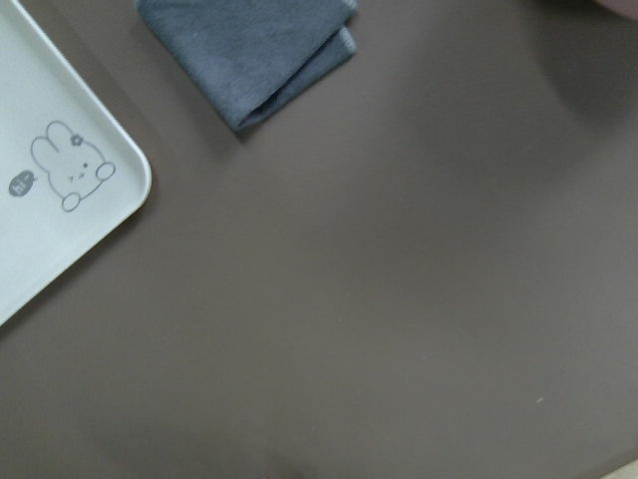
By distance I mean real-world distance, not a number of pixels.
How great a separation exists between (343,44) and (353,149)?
7.7 cm

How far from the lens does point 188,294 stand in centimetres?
39.3

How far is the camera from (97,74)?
1.202 ft

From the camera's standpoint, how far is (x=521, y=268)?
1.201 ft

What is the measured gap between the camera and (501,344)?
0.378 metres

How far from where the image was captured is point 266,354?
39.7 cm

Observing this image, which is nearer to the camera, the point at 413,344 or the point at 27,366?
the point at 413,344

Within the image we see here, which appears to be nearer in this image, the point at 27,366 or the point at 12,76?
the point at 12,76

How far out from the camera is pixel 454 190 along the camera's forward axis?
360 mm

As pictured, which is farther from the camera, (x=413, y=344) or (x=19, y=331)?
(x=19, y=331)

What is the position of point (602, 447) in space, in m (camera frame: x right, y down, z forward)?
(0.238, 0.177, 0.386)

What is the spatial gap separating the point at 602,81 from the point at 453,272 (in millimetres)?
178

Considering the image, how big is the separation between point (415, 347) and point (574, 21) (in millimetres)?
274

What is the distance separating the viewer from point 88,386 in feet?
1.367

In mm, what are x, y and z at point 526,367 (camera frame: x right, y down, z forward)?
(170, 107, 380)

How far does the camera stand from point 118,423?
42.1 centimetres

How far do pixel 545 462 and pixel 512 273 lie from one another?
170 mm

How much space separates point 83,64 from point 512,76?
33.3cm

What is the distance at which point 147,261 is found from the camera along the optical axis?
1.283 feet

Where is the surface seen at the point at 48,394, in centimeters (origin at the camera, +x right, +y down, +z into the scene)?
(-25.0, 14.4, 42.2)

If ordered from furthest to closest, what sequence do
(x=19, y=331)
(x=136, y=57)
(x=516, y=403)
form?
(x=19, y=331) → (x=516, y=403) → (x=136, y=57)

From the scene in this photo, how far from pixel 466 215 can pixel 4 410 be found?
0.452m

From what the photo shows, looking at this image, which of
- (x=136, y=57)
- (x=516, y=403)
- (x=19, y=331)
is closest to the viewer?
(x=136, y=57)
